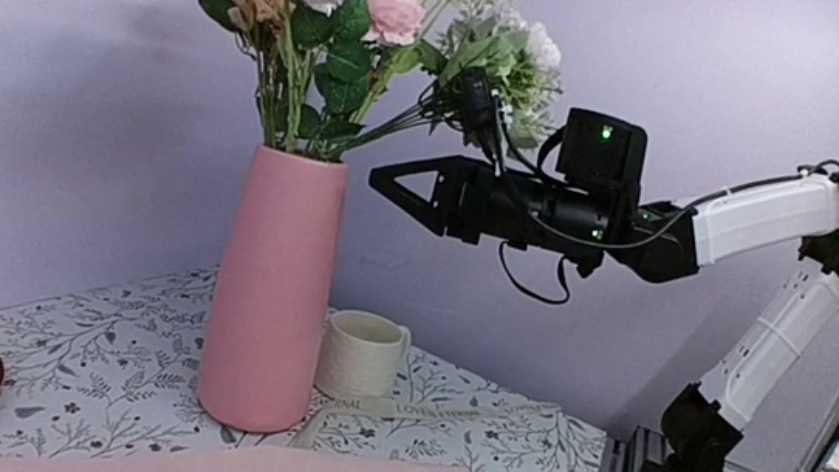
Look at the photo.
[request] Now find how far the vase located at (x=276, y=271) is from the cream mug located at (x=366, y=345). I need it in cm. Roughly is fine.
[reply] ~17 centimeters
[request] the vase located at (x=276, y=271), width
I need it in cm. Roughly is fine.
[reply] ~10 centimeters
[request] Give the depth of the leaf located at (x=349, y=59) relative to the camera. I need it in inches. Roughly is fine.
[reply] ~15 inches
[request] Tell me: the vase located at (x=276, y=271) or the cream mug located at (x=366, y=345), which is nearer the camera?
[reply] the vase
